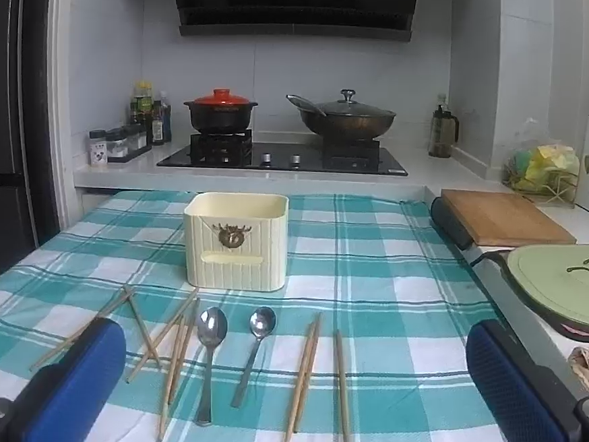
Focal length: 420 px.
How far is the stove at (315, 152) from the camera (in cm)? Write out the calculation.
Actual size: about 69.8 cm
Endpoints: (186, 147), (391, 156)
Size in pixels = sqrt((391 - 186)^2 + (156 - 147)^2) = 205 px
Depth = focal length * actual size / size in pixels = 420 * 69.8 / 205 = 143.0 cm
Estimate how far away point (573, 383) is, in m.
0.32
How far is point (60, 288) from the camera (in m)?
0.60
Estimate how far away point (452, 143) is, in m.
1.46
